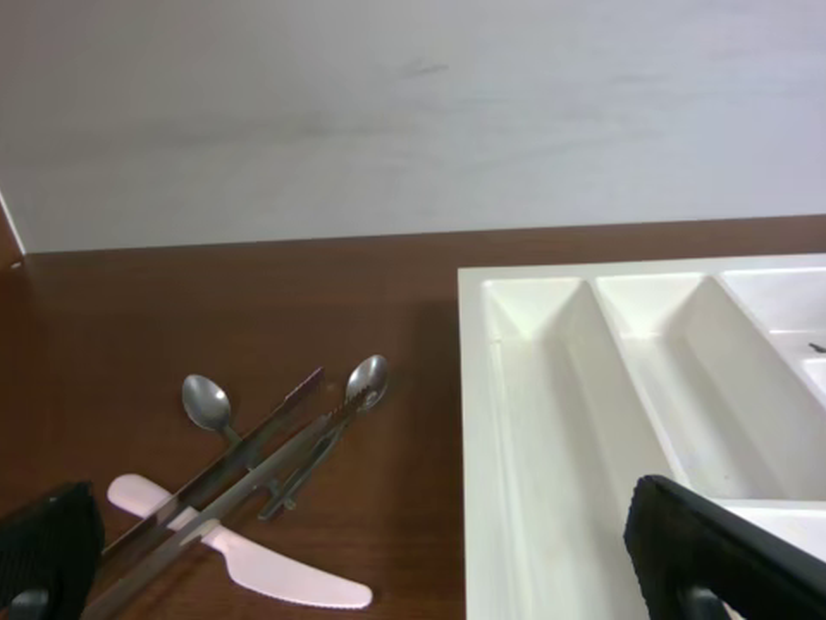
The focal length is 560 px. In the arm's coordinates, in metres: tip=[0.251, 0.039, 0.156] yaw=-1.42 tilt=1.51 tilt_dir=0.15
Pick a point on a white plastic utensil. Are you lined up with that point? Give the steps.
White plastic utensil: pixel (265, 570)
Going straight down, the gripper lands: below the picture
Offset right in the picture ≈ -0.067 m
Offset up in the picture ≈ 0.107 m
Picture right, in the arm's axes = (cos(yaw), sin(yaw)) = (cos(-1.42), sin(-1.42)) = (0.150, -0.989)
Picture up, in the arm's axes = (-sin(yaw), cos(yaw)) = (0.989, 0.150)
Move = offset right × picture right + offset up × picture up = -0.067 × (0.150, -0.989) + 0.107 × (0.989, 0.150) = (0.096, 0.082) m
Target = tip + move = (0.251, 0.039) + (0.096, 0.082) = (0.347, 0.121) m
Distance to move = √(0.096² + 0.082²) = 0.126 m
Lined up (within 0.02 m)? 0.126 ≥ 0.02, so no
